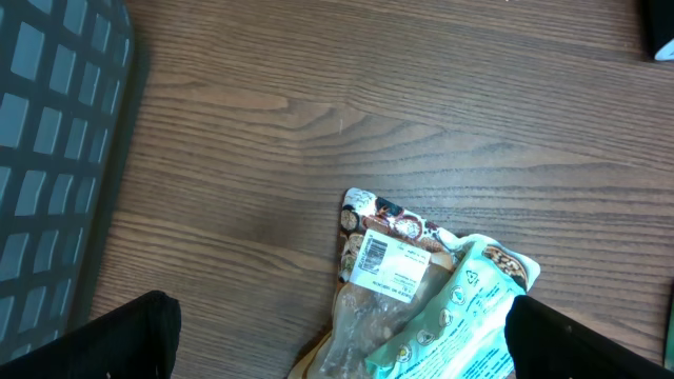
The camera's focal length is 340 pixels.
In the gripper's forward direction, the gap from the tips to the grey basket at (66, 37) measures 14 centimetres.
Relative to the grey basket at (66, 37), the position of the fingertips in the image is lower.
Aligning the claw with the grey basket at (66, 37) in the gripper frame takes 15 centimetres left and 7 centimetres up.
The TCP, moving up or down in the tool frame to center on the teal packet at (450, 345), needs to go 12 centimetres down.
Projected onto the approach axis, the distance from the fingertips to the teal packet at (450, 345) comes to 8 centimetres.
